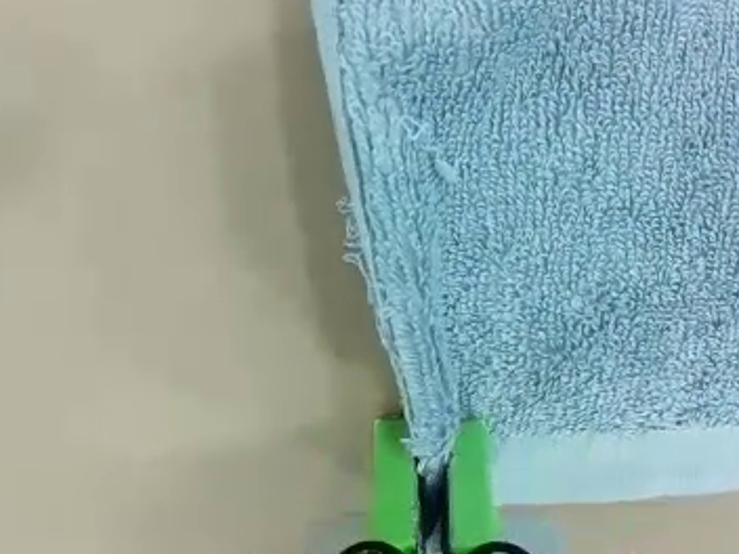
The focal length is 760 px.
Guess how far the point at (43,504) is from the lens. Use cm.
17.0 cm from the camera.
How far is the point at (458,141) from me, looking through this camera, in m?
Around 0.123 m.
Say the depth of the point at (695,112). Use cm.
12.0 cm from the camera.
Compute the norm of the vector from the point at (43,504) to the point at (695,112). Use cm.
It's about 16.8 cm.
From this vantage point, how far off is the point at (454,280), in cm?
13.1 cm, roughly.
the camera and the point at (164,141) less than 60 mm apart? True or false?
False.
